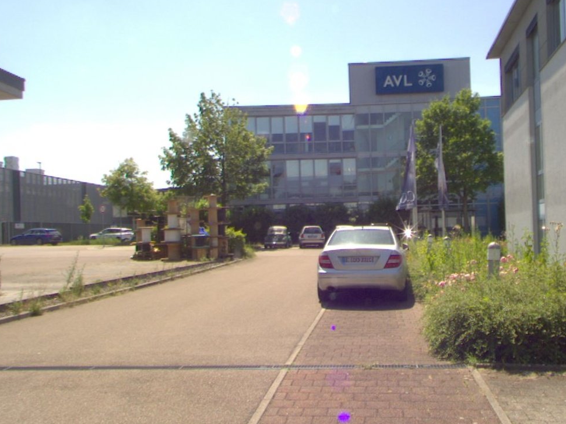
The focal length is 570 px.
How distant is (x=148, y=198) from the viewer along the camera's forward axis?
4674 centimetres

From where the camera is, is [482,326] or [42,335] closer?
[482,326]

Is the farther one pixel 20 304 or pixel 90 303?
pixel 90 303

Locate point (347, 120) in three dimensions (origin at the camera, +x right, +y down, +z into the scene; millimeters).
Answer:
(5527, -7479, 48580)

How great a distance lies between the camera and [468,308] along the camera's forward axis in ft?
20.5

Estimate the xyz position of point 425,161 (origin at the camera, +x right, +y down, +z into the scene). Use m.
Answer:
(9.81, -3.31, 38.85)

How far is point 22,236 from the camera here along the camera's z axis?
51.3 meters

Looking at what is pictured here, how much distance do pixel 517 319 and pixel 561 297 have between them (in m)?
0.65

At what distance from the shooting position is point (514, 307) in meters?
5.92

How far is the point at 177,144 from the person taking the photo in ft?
124

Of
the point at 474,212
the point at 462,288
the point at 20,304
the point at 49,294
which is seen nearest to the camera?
the point at 462,288

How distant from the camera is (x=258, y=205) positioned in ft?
159

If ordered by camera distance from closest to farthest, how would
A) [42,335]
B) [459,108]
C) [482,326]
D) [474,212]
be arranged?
1. [482,326]
2. [42,335]
3. [459,108]
4. [474,212]

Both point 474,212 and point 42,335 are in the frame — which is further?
point 474,212

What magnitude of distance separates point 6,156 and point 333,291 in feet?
268

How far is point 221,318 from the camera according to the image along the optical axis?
947cm

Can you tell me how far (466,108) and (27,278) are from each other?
31.5 m

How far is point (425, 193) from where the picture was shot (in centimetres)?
3942

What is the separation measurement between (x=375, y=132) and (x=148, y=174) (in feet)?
64.8

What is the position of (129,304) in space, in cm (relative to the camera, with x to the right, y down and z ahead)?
(-309, 181, 1173)

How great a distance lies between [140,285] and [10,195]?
64.7 m

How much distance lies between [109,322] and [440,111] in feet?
110

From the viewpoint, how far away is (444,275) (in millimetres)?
9736
